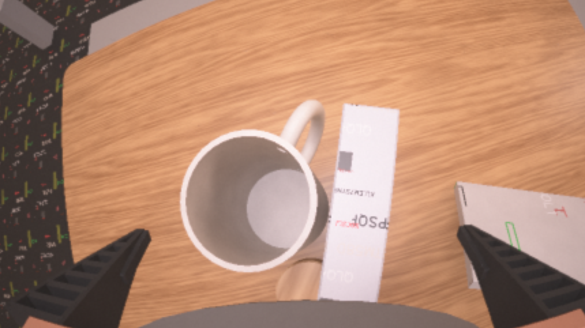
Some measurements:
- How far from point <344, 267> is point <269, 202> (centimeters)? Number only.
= 15.9
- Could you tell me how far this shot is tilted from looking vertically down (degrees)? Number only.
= 13
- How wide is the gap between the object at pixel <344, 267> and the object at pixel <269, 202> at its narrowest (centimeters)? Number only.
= 0.8
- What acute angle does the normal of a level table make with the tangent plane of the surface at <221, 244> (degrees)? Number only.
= 0
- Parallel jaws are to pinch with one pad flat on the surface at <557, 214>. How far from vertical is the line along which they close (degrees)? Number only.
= 41
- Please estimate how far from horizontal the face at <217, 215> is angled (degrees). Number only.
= 90
